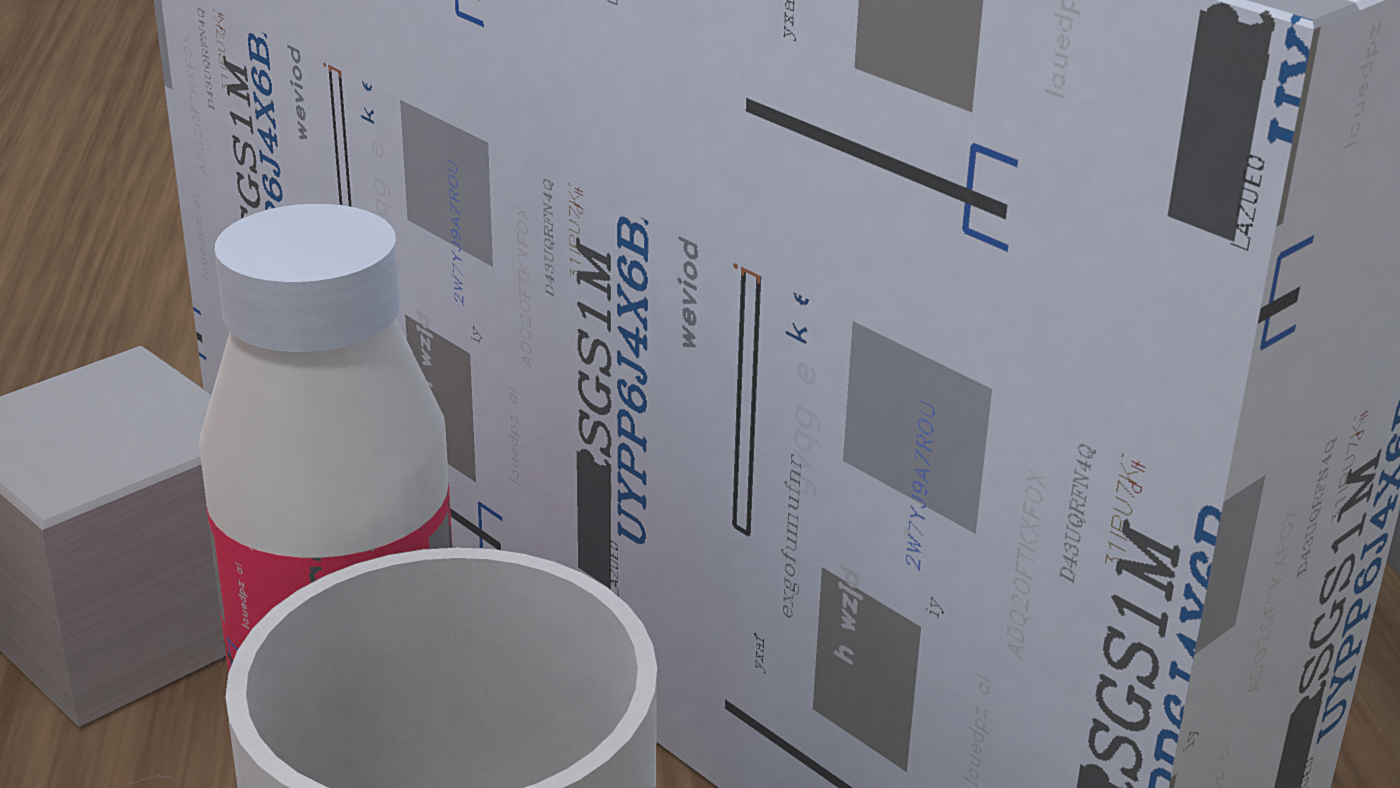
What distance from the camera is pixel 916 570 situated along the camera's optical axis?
0.320 meters

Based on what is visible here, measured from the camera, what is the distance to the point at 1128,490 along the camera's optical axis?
0.279 metres

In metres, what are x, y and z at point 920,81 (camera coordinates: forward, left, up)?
(0.282, -0.032, 0.046)

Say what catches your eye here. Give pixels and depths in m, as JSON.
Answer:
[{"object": "cube", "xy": [106, 534], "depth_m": 0.386}]

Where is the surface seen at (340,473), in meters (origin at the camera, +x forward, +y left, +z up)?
(0.324, 0.061, -0.013)

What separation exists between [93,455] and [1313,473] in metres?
0.243

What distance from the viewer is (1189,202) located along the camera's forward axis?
0.834ft

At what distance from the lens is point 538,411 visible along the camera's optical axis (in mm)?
390

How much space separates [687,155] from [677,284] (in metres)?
0.026

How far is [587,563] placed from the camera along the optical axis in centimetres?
39.6

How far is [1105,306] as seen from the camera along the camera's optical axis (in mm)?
271

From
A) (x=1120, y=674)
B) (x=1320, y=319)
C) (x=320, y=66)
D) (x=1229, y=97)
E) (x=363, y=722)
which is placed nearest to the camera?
(x=1229, y=97)

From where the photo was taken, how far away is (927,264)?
11.58 inches

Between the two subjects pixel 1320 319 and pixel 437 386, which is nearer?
pixel 1320 319

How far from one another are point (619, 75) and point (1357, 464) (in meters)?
0.139

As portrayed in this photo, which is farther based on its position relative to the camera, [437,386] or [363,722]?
[437,386]

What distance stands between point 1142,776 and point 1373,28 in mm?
120

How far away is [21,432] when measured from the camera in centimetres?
40.3
